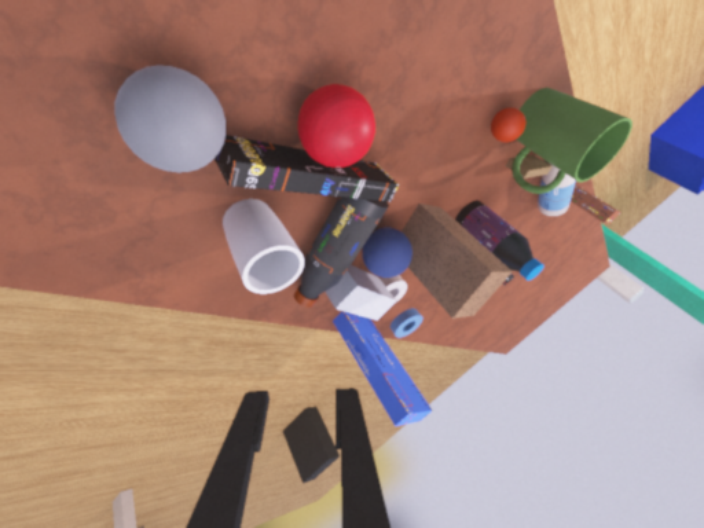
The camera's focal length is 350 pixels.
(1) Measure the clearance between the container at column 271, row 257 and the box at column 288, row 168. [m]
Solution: 0.035
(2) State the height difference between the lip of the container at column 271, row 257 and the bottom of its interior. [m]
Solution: 0.075
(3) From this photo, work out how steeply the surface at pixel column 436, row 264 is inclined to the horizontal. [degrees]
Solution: 90
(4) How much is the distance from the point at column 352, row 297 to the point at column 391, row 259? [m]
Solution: 0.074
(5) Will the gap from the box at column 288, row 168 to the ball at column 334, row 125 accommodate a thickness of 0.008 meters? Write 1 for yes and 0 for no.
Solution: 0
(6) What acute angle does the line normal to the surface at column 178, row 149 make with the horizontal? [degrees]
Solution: 81
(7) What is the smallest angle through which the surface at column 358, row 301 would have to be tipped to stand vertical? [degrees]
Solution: 90
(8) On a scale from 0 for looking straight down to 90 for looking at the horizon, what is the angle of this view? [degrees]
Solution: 54
